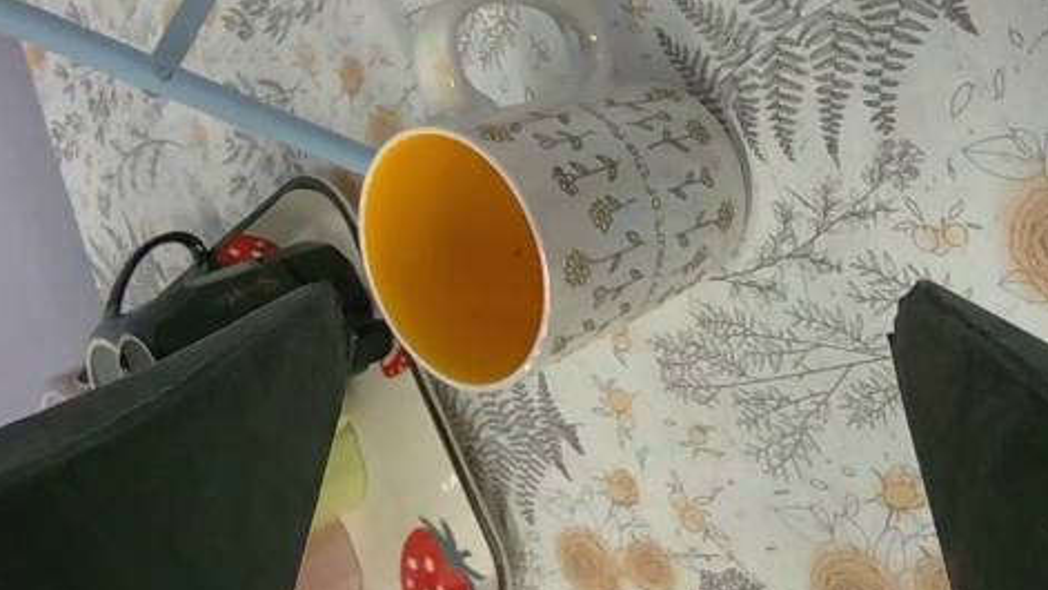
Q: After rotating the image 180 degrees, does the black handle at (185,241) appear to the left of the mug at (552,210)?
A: No
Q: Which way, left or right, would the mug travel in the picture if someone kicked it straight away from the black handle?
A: Right
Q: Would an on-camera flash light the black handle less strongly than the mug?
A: Yes
